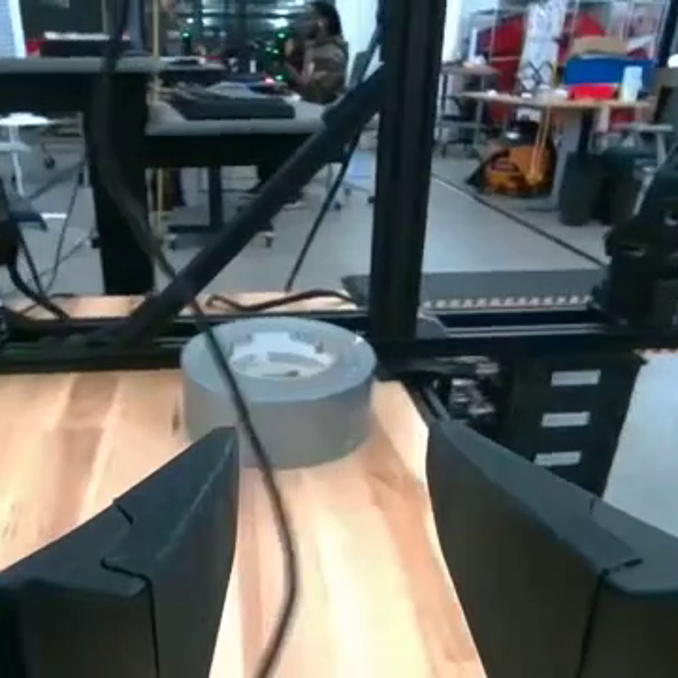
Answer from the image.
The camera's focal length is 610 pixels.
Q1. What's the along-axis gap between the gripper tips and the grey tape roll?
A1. It's 0.316 m.

